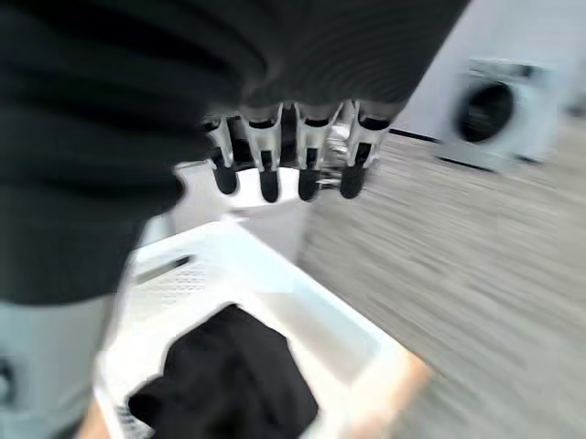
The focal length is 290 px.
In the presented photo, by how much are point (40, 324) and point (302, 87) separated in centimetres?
10.2

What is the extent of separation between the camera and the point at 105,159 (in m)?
0.065

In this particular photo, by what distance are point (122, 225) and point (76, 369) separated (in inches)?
2.59

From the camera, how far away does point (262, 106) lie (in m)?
0.083

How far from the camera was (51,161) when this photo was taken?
0.062m

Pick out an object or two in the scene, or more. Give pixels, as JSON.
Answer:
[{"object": "washing machine", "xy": [498, 110]}, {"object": "basket", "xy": [348, 329]}]

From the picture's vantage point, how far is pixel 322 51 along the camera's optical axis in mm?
63

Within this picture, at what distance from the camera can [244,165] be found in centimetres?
20.7

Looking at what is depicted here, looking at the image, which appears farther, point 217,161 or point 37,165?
point 217,161

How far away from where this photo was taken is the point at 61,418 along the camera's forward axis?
113 mm

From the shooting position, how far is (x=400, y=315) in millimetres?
819

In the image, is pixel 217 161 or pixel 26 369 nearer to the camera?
pixel 26 369

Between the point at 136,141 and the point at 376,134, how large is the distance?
4.21 inches

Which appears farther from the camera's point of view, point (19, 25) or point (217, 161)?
point (217, 161)

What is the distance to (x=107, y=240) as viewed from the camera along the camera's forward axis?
0.081 metres

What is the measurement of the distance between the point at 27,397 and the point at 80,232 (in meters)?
0.071

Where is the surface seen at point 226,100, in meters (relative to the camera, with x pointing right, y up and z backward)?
(-0.011, 0.028, -0.062)

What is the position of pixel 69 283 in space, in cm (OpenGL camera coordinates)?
(-6.1, -1.4, -8.4)
